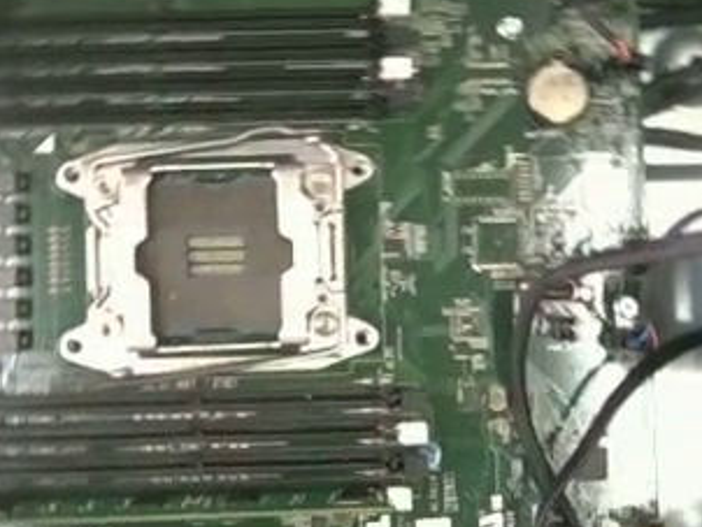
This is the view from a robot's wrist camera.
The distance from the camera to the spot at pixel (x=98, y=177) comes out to 29.9 cm.
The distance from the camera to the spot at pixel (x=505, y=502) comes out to 29.9 cm.
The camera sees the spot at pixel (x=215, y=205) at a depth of 30.0 cm.
